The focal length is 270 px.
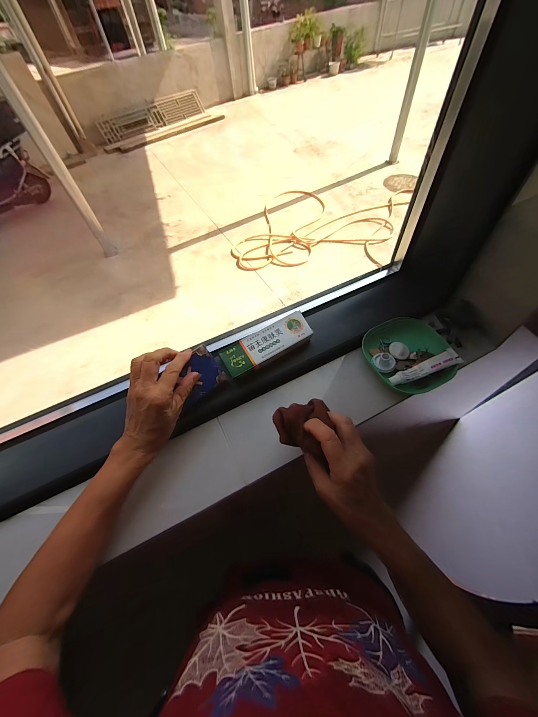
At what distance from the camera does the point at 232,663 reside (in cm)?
23.2

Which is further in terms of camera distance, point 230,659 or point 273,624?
point 273,624

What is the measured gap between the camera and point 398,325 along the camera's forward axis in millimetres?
449

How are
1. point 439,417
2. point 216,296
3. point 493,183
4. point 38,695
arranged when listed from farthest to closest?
point 216,296 → point 439,417 → point 493,183 → point 38,695

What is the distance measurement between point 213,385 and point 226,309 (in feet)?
6.131

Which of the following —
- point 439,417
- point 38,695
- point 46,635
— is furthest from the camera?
point 439,417

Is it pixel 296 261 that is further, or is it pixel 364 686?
pixel 296 261

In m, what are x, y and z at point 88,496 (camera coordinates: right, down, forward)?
(-0.198, 0.151, 0.297)

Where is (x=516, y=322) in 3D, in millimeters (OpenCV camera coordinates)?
(367, -54, 401)

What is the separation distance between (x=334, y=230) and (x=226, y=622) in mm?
2820

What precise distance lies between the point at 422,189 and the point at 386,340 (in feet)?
0.738

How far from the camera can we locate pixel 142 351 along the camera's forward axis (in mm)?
2044

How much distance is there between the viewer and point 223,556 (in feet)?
1.490

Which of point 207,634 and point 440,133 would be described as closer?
point 207,634

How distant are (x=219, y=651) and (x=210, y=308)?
83.30 inches

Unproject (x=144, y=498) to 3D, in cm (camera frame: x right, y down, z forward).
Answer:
(-16.1, 18.1, 34.9)

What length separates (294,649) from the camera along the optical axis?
0.793 feet

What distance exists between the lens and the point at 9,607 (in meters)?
0.241

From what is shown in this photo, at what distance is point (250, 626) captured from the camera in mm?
264

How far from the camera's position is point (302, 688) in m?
0.204

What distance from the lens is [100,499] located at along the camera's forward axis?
29.6cm

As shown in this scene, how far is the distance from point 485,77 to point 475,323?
0.999 ft
